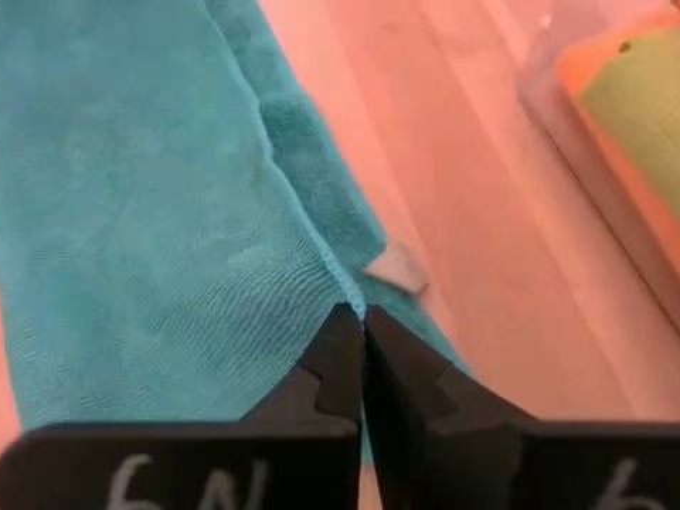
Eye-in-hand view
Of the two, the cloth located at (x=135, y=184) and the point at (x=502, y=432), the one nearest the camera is the point at (x=502, y=432).
